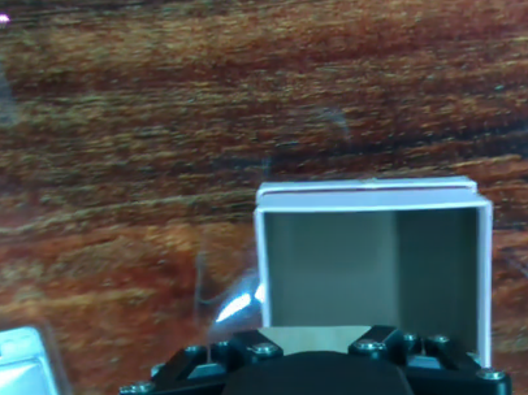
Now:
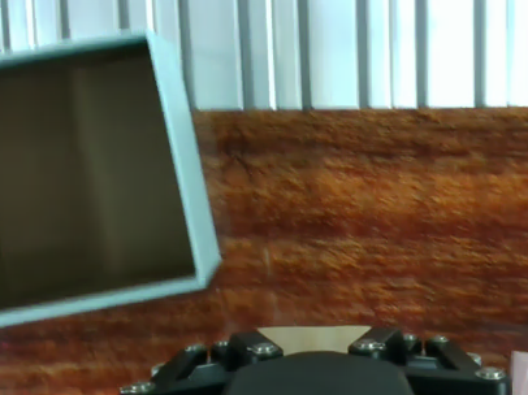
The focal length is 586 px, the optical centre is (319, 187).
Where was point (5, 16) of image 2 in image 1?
out of view
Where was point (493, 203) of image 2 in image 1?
[224, 44]
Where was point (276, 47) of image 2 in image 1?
out of view
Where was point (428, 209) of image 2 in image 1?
[163, 56]
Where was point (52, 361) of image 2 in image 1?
out of view
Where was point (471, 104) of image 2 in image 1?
out of view
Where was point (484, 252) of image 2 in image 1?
[225, 93]
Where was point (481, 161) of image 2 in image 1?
[205, 3]
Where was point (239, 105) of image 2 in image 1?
out of view
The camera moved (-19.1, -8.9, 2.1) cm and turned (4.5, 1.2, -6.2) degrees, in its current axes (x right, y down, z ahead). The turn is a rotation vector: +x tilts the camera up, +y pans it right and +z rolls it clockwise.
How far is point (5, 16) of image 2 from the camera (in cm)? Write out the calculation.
In image 1: out of view, so can't triangulate
Depth by eye ≈ 39.5 cm
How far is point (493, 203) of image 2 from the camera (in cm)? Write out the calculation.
In image 1: (224, 44)
Lens distortion: small
Without the rotation = (224, 44) rotated by (-4.5, -1.2, 6.2) degrees = (226, 82)
Parallax in x = 226 - 493 = -267 px
Pixels from centre = 226 - 319 = -93 px
Depth = (focal length × move right - pixels from centre × move ahead) / parallax = (586 × (-19.1) - (-93) × 2.1) / (-267) = (-11192.6 - (-195.3)) / (-267) = -10997.3 / (-267) = 41.2 cm
